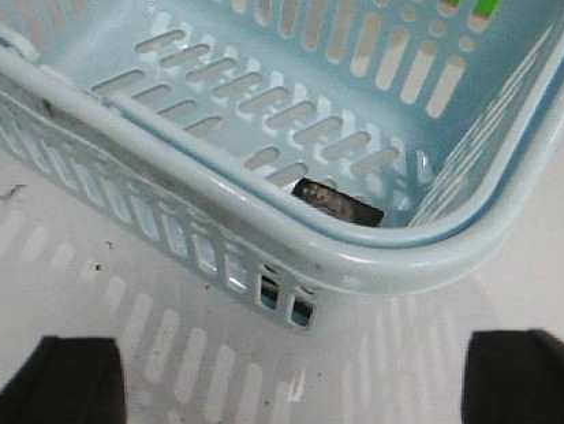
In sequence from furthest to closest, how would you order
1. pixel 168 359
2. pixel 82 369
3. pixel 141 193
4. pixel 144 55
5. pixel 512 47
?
pixel 144 55
pixel 168 359
pixel 512 47
pixel 141 193
pixel 82 369

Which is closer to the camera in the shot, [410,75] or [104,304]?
[104,304]

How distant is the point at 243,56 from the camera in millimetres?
474

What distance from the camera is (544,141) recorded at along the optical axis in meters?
0.239

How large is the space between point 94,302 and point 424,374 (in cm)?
19.4

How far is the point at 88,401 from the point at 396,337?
0.323m

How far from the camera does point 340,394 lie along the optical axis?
379 mm

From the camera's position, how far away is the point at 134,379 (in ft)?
1.221

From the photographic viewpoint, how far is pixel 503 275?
0.422m

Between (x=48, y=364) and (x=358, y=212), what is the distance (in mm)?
308

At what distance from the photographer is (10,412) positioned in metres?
0.090

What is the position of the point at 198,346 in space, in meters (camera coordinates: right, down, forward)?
(-0.047, 0.076, 0.384)

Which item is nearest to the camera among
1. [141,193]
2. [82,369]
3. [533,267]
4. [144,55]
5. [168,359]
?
[82,369]

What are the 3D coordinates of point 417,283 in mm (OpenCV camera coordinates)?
(44, 23, 219)

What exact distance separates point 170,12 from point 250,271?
243 millimetres

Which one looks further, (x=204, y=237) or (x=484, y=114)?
(x=484, y=114)

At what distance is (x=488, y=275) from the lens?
1.383ft

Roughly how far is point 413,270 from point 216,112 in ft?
0.871

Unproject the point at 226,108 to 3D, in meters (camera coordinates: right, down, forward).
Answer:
(-0.038, -0.069, 0.451)

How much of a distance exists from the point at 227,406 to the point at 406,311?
12.0 centimetres

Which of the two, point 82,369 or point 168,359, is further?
point 168,359

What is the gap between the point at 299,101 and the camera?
18.12 inches

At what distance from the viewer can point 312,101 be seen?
461mm
